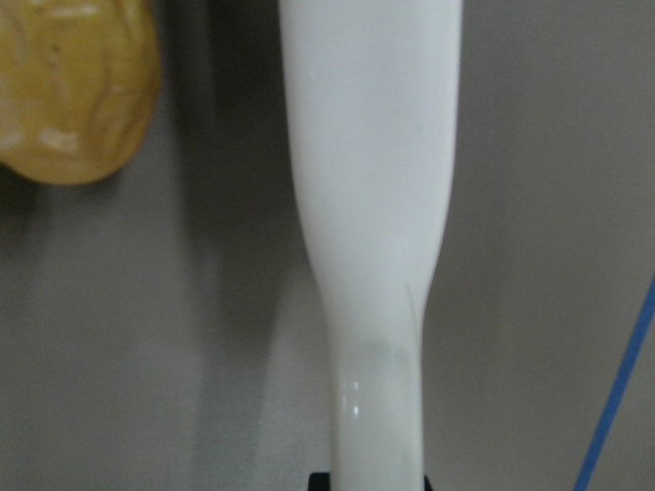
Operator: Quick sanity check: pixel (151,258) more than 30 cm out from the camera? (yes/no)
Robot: No.
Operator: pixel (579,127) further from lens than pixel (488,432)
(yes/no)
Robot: No.
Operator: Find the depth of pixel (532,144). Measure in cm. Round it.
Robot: ~19 cm.
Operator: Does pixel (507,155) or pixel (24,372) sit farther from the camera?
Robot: Pixel (507,155).
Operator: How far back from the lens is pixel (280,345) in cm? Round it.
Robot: ~19 cm.
